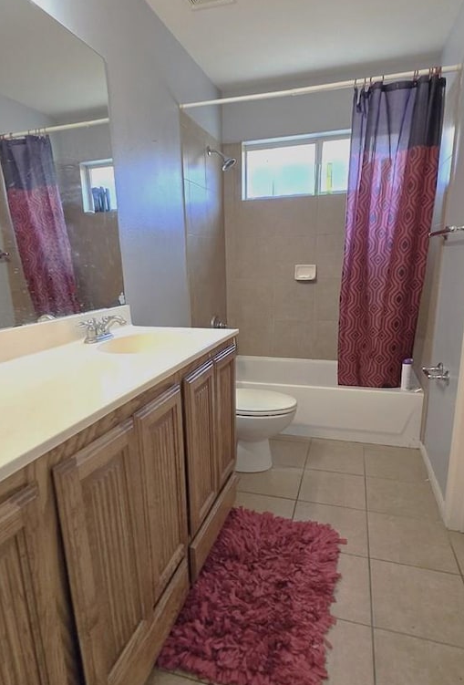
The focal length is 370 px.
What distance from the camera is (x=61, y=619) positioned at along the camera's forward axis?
2.31ft

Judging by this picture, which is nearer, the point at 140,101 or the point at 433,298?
the point at 140,101

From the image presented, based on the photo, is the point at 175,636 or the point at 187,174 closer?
the point at 175,636

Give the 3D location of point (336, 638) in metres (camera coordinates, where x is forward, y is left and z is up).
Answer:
(1.21, -0.33, -0.93)

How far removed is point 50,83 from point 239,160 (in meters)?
1.84

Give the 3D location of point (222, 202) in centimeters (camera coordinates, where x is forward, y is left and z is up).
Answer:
(299, 7, 114)

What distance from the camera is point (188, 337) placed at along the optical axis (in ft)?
4.96

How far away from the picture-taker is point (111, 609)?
854 mm

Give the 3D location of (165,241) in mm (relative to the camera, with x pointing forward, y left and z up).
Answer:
(2053, 372, 568)

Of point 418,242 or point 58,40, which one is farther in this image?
point 418,242

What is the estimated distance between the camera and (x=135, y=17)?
167 cm

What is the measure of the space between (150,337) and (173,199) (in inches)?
38.7

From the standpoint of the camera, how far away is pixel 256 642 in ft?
3.88

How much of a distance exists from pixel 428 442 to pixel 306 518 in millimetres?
865

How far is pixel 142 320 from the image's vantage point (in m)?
1.86

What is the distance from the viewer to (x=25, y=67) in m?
1.18

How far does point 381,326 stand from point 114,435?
1.99 metres

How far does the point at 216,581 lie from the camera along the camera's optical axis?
139 centimetres

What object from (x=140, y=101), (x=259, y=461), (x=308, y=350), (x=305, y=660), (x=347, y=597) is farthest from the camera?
(x=308, y=350)

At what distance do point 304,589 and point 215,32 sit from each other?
2.69m

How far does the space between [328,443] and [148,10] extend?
8.40 feet

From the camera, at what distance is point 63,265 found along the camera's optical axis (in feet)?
4.59

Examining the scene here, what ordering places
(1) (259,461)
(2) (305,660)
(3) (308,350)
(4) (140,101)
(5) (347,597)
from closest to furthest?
(2) (305,660)
(5) (347,597)
(4) (140,101)
(1) (259,461)
(3) (308,350)
